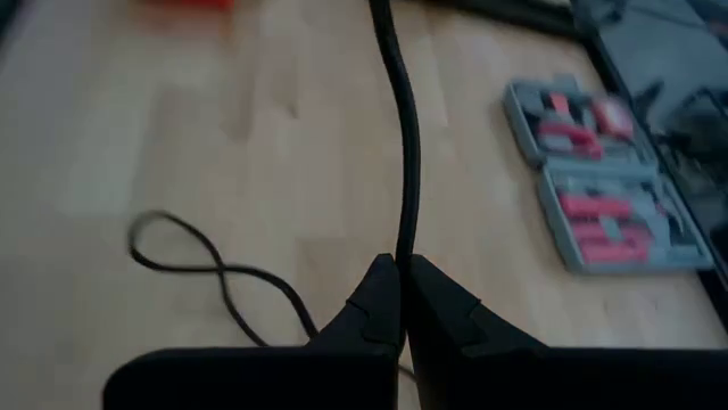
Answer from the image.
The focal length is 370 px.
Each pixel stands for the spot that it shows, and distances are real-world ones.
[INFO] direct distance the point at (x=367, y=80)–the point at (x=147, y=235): 28 centimeters
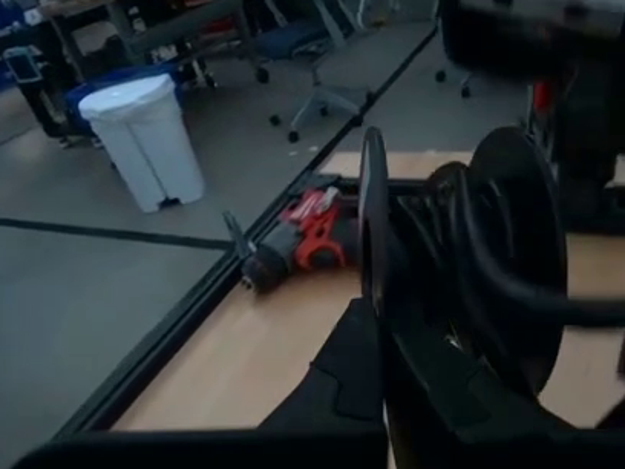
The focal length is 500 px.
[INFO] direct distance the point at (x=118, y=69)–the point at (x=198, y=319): 353 centimeters
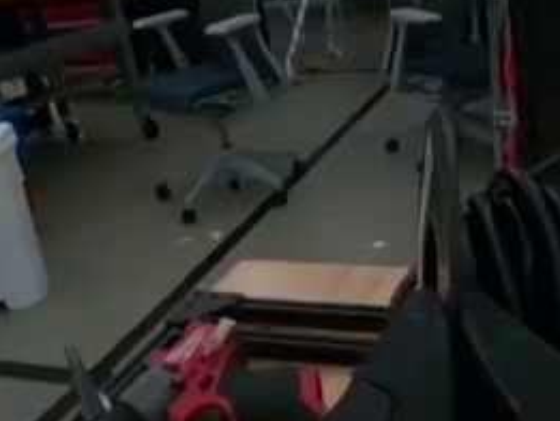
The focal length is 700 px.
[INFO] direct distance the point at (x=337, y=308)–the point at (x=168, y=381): 19 centimeters
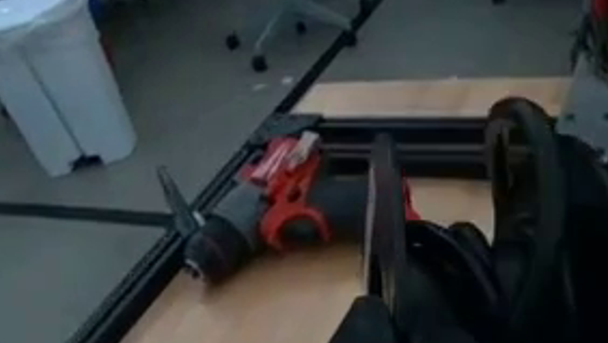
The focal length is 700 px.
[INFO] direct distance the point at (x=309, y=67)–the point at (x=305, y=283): 247 centimeters
